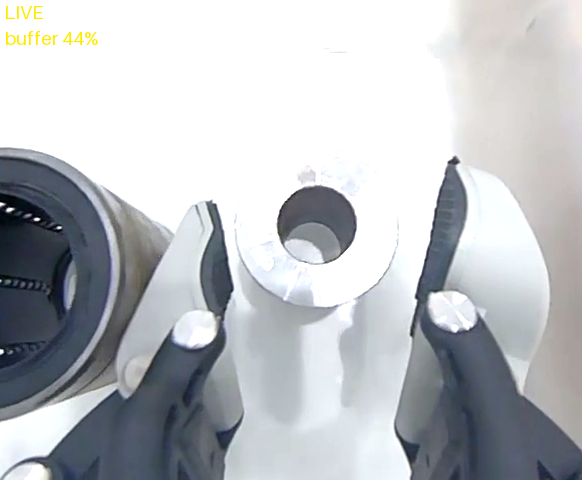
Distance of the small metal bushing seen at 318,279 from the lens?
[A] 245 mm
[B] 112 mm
B
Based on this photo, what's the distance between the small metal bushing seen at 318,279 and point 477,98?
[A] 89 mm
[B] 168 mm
A
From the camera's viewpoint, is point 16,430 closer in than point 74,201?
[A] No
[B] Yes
A
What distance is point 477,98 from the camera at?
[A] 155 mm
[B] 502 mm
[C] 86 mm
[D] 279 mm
A
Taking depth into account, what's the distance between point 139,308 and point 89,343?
11 mm
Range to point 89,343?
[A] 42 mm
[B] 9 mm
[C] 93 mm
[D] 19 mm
C
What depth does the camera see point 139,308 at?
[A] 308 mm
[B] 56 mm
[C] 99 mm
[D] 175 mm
C
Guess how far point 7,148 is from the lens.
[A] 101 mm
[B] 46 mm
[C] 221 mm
A
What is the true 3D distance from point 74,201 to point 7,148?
19 mm
